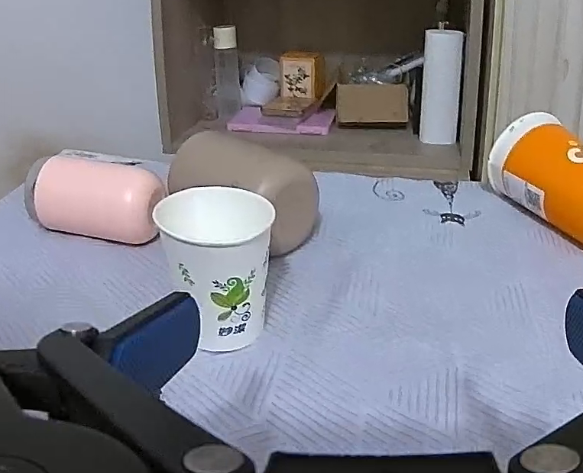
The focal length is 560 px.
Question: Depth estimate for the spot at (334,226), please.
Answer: 46.4 centimetres

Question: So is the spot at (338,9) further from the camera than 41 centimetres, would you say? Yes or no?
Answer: yes

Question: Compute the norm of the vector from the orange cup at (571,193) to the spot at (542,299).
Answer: 9.9 centimetres

